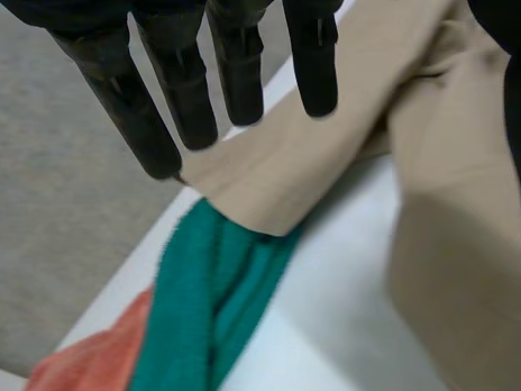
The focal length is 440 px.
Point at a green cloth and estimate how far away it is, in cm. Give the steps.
Location: (221, 269)
Edges: (150, 311), (240, 352)
Apparent span = sqrt((240 - 150)**2 + (352 - 311)**2) = 99 px
Actual span ~ 7.0 cm
Distance = focal length * actual span / apparent span = 440 * 7.0 / 99 = 31.1 cm
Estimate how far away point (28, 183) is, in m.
0.580
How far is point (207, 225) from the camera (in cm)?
34.2
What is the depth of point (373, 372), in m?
0.256
